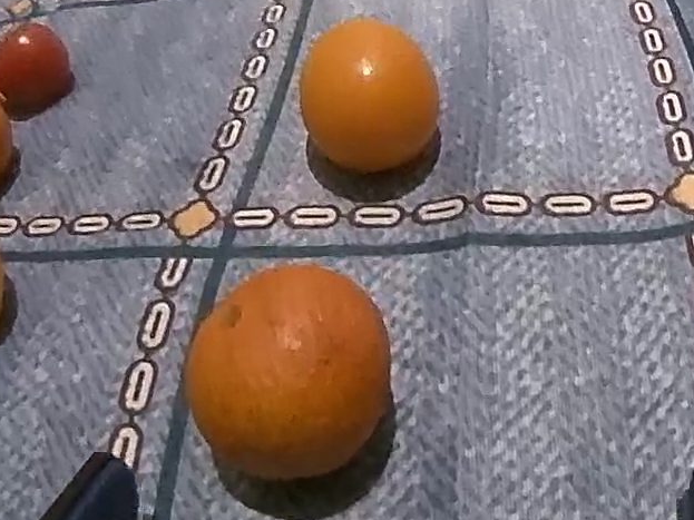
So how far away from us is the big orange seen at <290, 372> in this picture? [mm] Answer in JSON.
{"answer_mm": 108}
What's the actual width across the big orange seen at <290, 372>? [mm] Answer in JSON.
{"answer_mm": 37}
